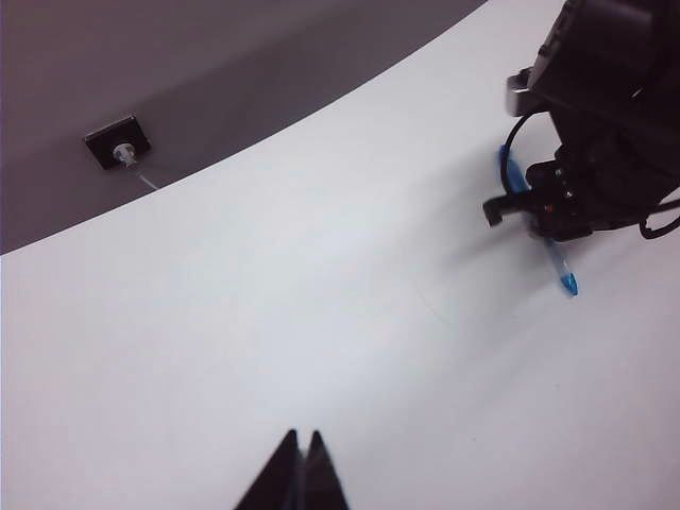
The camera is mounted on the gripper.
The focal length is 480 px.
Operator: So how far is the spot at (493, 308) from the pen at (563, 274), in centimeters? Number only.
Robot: 7.0
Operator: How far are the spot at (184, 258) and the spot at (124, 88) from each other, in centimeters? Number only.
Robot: 47.0
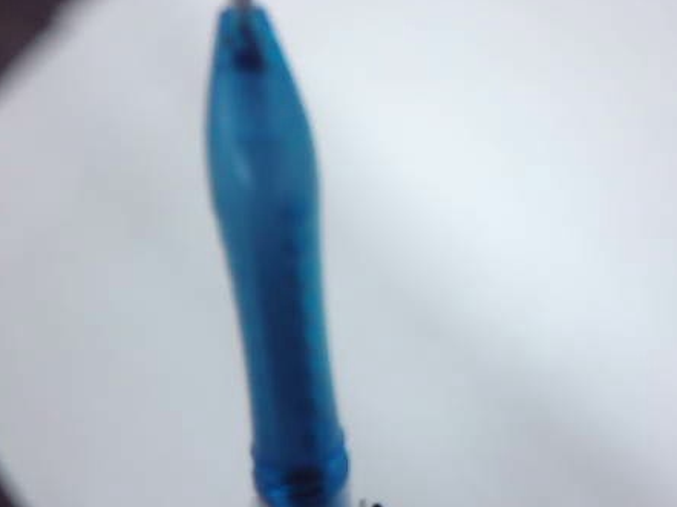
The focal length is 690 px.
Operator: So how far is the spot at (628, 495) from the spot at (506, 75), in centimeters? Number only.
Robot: 22.2
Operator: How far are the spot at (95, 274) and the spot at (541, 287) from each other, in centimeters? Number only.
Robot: 25.2
